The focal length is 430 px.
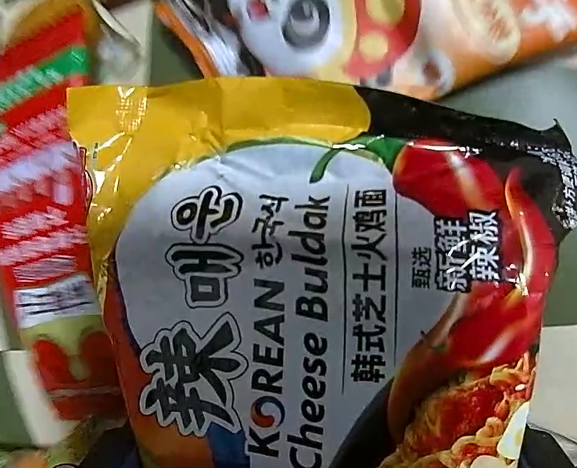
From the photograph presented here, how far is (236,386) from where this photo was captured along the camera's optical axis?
0.227 ft

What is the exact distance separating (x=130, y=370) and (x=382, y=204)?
0.053 meters

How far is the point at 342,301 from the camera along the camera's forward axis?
2.63 inches

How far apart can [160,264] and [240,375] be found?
0.075 feet

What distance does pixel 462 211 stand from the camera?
6.5 cm

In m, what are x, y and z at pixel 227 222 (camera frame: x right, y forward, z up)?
(-0.010, 0.070, 0.002)

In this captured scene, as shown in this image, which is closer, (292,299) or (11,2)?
(292,299)

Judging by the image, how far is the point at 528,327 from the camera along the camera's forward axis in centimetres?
6.4

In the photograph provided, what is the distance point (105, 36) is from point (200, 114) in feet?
0.204

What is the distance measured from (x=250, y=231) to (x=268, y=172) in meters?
0.010

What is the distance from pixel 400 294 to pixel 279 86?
41mm

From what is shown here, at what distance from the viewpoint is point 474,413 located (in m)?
0.066

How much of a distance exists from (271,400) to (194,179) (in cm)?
3.9

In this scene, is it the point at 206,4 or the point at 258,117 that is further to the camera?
the point at 206,4

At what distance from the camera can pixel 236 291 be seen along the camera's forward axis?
0.226 feet

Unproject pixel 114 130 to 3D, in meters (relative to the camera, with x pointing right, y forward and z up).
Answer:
(-0.033, 0.077, 0.020)

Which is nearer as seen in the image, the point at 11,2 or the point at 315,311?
the point at 315,311

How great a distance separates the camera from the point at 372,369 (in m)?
0.067

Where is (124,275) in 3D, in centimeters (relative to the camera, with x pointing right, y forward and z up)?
(-2.9, 7.3, -0.7)

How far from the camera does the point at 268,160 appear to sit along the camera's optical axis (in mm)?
72

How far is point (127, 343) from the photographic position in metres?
0.073
